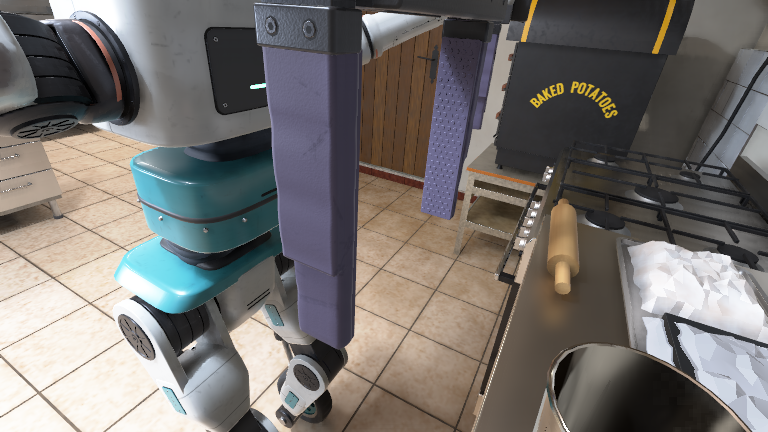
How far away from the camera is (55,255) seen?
6.424 ft

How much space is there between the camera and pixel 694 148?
6.607 feet

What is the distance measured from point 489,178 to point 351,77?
192.0 cm

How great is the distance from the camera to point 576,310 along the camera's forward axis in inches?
21.02

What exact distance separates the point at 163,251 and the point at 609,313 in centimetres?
76.8

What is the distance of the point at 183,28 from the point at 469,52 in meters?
0.319

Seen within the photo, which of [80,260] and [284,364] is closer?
[284,364]

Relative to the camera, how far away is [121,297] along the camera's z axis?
1.716 m

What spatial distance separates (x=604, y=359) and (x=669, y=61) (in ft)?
7.916

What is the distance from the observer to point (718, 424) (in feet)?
0.718

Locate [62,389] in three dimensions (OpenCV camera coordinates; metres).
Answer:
(-1.164, 0.628, 1.298)

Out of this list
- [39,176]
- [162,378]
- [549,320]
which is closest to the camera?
[549,320]

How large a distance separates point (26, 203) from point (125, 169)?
984 millimetres

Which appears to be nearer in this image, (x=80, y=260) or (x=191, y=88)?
(x=191, y=88)

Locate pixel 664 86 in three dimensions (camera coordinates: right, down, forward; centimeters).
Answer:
(158.1, -73.0, 202.2)

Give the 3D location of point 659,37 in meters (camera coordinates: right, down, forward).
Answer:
(1.076, -0.697, 1.400)

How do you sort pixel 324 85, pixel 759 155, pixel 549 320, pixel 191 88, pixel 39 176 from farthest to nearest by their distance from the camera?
1. pixel 39 176
2. pixel 759 155
3. pixel 549 320
4. pixel 191 88
5. pixel 324 85

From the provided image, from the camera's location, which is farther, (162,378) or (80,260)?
(80,260)

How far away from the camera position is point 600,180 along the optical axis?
122.3cm

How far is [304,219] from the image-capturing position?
0.407 ft

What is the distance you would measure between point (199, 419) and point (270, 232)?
0.366 meters

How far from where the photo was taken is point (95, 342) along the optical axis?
1484 mm

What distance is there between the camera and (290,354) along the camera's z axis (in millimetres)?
1029
